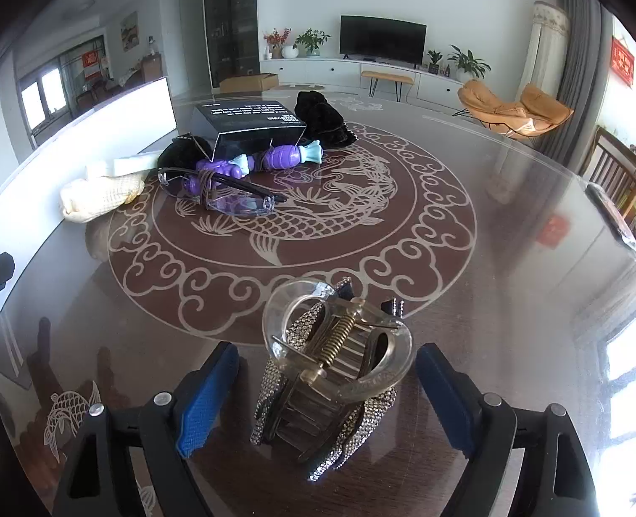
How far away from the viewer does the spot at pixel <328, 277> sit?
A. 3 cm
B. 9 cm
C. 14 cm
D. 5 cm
C

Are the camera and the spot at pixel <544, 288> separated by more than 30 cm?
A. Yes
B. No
B

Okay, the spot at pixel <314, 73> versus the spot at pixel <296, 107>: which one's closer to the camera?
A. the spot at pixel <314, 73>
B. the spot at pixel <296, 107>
B

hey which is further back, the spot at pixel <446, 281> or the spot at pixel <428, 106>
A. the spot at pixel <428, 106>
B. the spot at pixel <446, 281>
A

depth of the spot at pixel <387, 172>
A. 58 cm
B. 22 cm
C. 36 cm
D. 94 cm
B

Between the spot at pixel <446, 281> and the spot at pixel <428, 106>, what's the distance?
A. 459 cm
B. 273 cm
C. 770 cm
B

